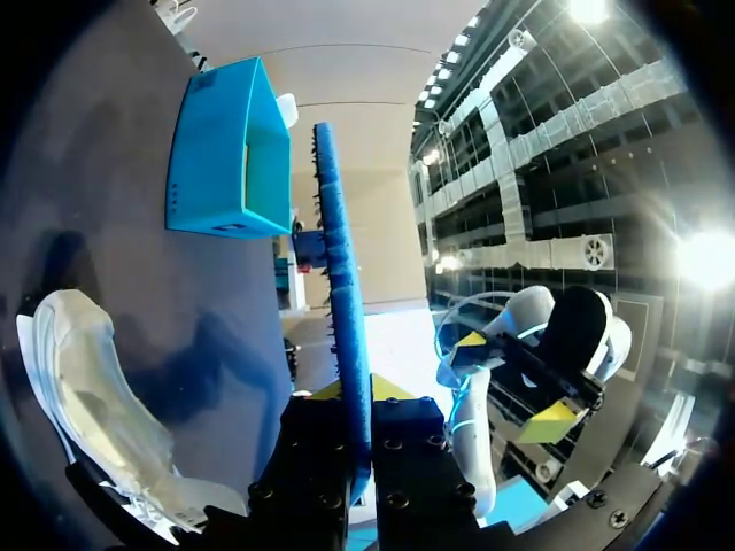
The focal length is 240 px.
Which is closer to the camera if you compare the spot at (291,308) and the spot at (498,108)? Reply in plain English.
Going with the spot at (291,308).
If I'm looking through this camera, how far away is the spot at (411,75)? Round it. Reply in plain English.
Roughly 5 feet.
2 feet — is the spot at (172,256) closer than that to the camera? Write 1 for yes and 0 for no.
1
